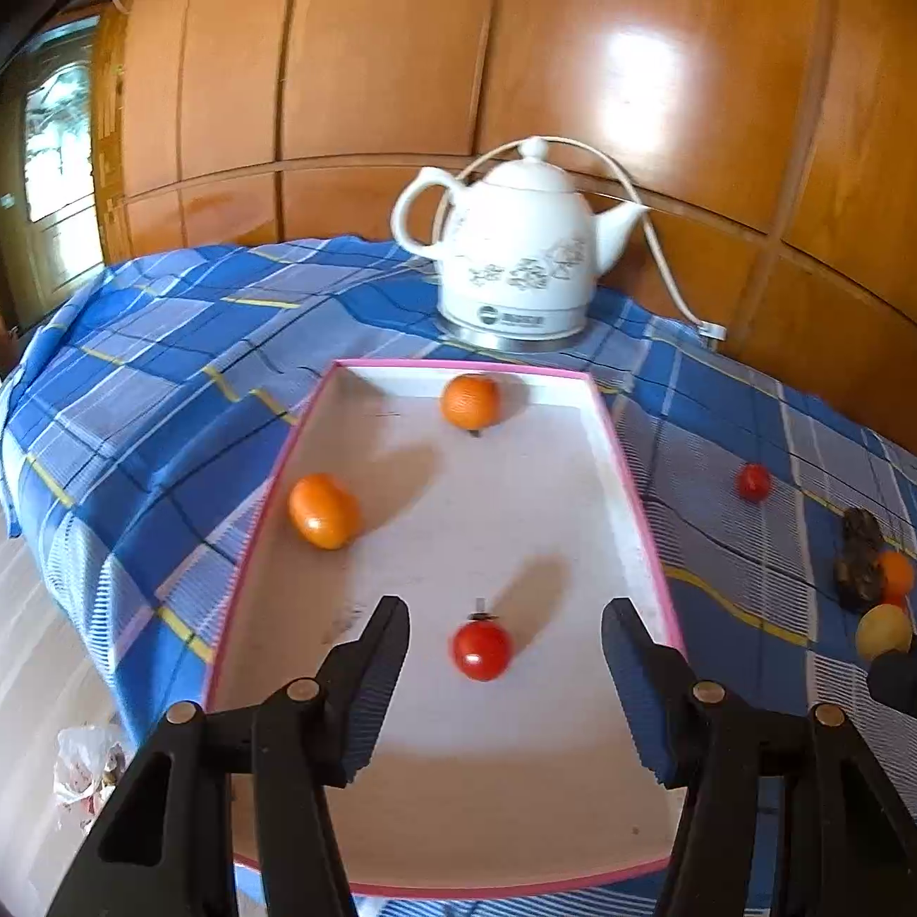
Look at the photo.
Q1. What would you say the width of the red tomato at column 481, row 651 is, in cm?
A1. 2.5 centimeters

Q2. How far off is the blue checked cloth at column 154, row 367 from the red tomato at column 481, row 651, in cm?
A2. 43.0 centimeters

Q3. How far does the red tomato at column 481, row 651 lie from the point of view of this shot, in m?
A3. 0.160 meters

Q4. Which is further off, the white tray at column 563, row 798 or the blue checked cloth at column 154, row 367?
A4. the blue checked cloth

